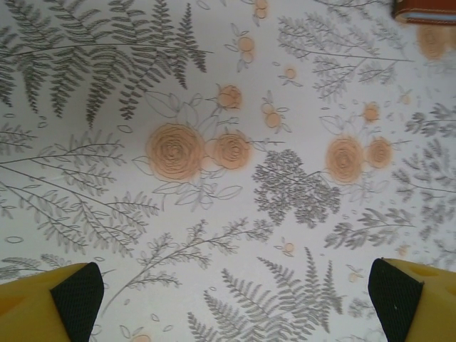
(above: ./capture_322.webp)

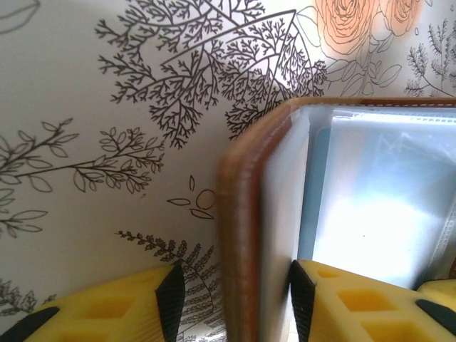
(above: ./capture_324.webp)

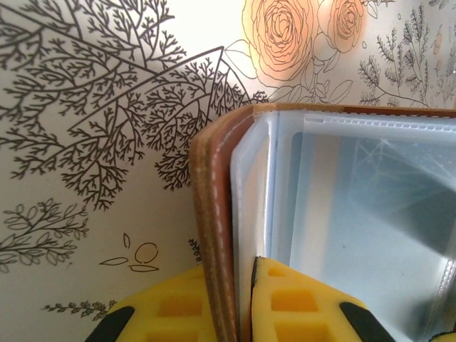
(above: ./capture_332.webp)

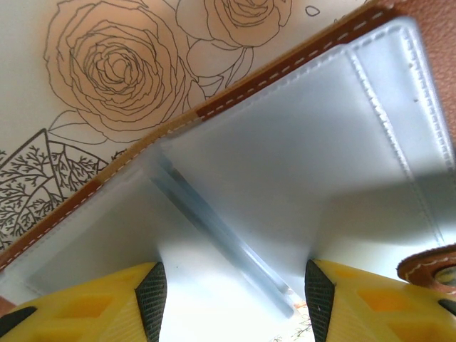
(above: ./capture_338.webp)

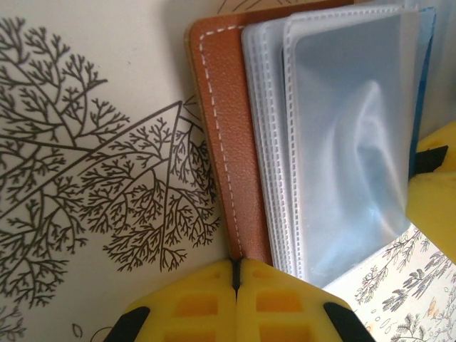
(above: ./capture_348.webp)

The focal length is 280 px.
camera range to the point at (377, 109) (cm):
9.8
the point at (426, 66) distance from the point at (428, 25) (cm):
1.7
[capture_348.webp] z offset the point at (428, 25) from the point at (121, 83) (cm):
5.3
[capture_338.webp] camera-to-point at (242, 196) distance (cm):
8.4
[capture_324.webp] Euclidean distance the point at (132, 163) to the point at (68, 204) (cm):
1.8
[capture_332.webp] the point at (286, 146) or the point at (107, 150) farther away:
point at (286, 146)
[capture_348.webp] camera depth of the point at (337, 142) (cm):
9.0
